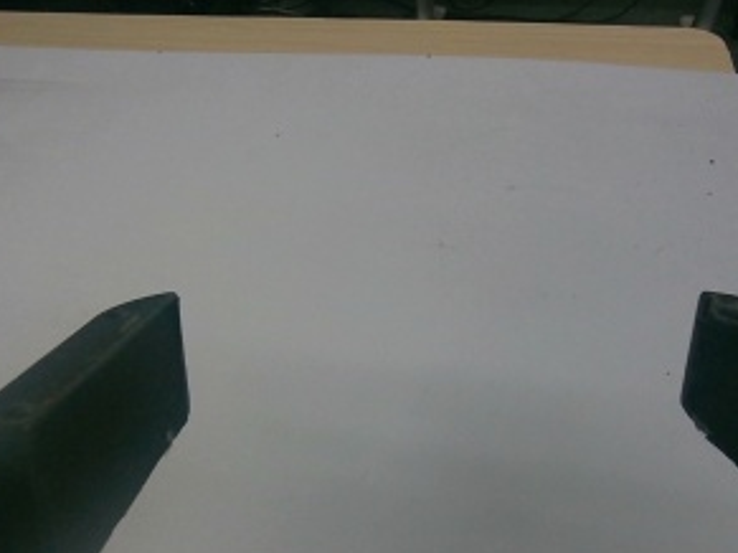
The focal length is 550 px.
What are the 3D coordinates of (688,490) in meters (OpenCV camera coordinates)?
(0.104, 0.070, 0.176)

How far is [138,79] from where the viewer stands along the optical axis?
0.383 metres

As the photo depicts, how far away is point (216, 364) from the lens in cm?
22.7

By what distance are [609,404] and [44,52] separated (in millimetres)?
465

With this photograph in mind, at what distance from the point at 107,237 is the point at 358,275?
134 millimetres

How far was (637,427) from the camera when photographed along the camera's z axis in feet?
0.626

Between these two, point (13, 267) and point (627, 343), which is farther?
point (13, 267)

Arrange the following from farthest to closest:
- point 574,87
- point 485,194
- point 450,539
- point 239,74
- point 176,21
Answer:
point 176,21
point 239,74
point 574,87
point 485,194
point 450,539

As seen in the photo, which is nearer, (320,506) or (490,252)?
(320,506)

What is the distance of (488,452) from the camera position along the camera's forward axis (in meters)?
0.191

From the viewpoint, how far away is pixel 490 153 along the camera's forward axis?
292 mm

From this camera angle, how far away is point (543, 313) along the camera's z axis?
226 mm

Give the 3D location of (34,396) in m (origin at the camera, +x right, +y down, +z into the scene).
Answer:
(-0.038, 0.014, 0.062)

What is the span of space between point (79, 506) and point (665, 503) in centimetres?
17.5

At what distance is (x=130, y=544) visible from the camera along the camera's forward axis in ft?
0.605

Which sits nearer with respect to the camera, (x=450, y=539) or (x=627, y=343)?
(x=450, y=539)

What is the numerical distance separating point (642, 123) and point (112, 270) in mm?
285

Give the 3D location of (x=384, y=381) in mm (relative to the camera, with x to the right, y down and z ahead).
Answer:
(6, 41, 213)

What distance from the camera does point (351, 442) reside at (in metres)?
0.199

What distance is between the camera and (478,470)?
0.615 feet

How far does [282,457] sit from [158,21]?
43.5cm

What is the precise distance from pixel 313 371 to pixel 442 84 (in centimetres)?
20.6

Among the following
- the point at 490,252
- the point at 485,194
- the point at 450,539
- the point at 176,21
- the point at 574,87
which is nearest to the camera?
the point at 450,539
